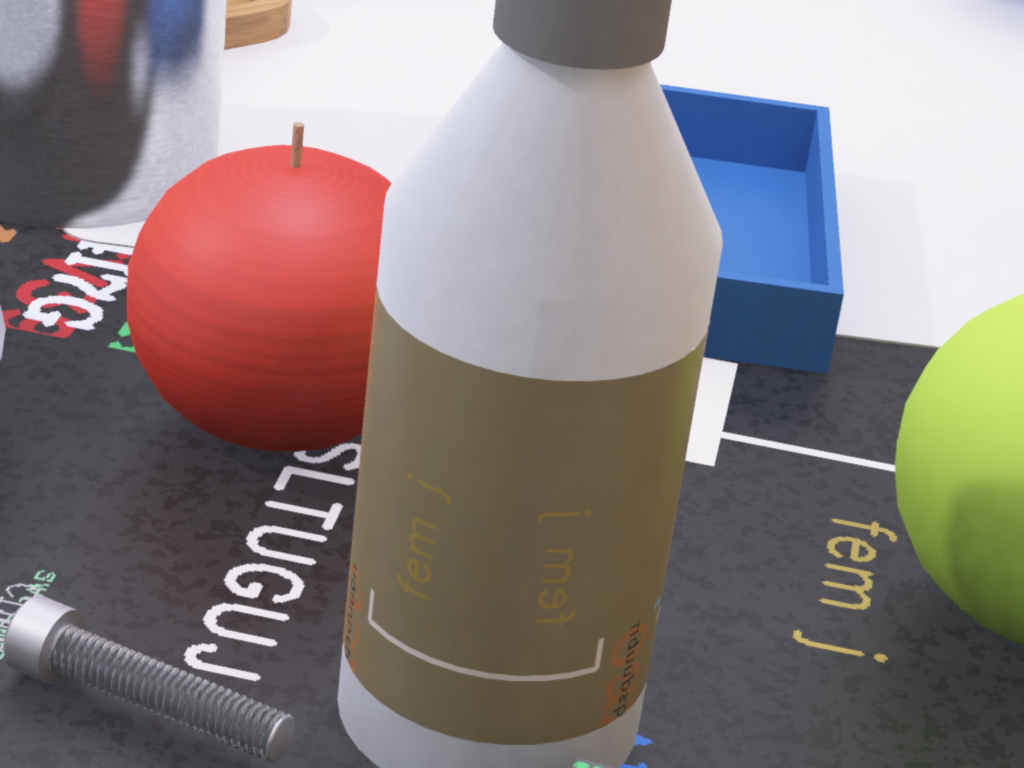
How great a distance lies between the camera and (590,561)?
17.27 inches

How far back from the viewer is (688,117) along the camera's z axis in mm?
719

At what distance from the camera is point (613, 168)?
410 mm

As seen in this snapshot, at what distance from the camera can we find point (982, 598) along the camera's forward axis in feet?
1.659

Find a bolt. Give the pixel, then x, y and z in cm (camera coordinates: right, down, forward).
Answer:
(139, 679), at (-7.2, 5.7, 46.8)

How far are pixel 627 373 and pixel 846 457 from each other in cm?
18.3

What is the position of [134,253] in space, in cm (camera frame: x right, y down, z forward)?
(-8.6, -3.0, 54.8)

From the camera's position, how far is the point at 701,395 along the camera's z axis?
1.999 ft

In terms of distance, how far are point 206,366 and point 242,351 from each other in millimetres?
10

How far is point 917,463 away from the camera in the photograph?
0.510 metres

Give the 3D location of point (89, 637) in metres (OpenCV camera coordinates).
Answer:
(-0.083, 0.050, 0.475)

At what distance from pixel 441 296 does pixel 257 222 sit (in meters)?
0.121

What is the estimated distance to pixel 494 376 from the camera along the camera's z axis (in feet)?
1.369

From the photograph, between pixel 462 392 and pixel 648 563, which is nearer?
pixel 462 392

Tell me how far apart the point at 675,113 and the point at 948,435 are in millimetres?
239

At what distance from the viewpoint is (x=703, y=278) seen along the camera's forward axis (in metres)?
0.423

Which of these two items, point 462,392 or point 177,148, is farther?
point 177,148

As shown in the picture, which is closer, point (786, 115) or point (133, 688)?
point (133, 688)
